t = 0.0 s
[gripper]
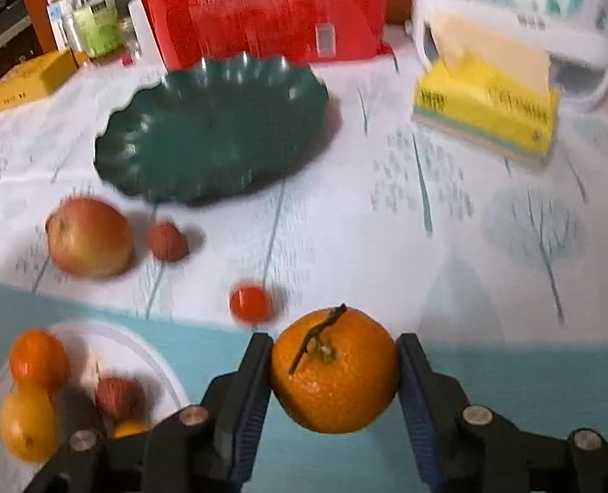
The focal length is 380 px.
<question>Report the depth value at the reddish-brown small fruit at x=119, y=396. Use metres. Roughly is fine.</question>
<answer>0.19</answer>
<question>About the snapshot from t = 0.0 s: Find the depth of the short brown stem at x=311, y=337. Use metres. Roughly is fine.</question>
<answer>0.10</answer>
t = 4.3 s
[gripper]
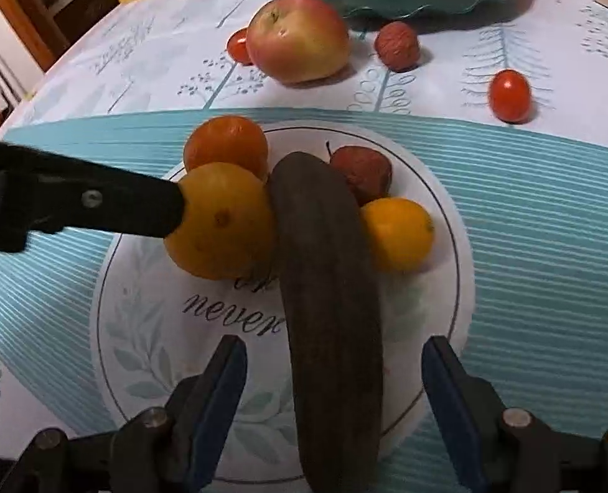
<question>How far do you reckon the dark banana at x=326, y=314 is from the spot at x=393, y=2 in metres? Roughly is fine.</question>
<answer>0.30</answer>
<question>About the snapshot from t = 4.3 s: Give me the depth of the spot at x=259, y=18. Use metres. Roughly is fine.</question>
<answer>0.22</answer>
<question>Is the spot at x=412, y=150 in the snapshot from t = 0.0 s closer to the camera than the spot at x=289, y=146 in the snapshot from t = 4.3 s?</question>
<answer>Nope</answer>
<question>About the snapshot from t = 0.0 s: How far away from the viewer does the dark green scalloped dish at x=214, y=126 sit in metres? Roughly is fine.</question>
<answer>0.37</answer>
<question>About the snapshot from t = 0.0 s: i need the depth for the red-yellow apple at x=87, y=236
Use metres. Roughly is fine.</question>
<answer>0.24</answer>
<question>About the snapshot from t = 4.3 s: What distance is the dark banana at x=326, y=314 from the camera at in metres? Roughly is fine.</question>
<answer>0.12</answer>
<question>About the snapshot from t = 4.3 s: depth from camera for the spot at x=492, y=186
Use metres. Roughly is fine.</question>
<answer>0.17</answer>
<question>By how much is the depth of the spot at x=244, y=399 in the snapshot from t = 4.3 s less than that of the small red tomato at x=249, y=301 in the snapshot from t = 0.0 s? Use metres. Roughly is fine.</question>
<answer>0.07</answer>
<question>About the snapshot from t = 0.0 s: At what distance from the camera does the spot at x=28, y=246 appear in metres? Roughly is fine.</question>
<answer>0.31</answer>
